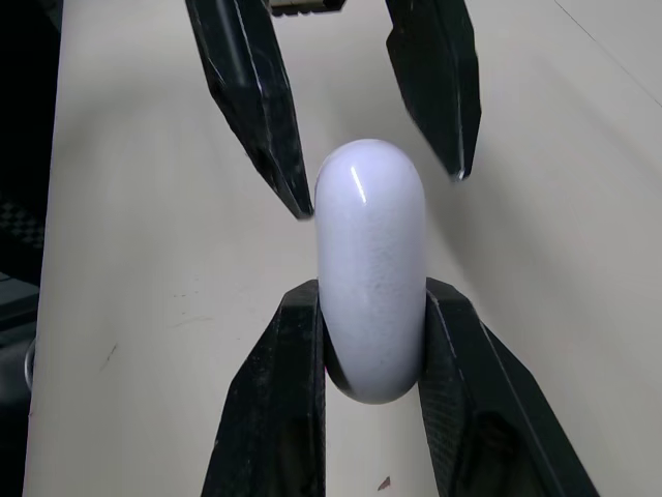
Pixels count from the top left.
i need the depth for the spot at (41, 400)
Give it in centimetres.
Estimated at 20.2 cm.
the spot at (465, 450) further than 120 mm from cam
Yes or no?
no
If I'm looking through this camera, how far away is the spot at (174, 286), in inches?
The spot at (174, 286) sits about 8.6 in away.
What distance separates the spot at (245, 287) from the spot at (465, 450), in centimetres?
~16.3 cm
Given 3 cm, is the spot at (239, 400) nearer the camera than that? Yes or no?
no
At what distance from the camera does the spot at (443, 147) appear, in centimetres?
Depth: 10.9 cm.
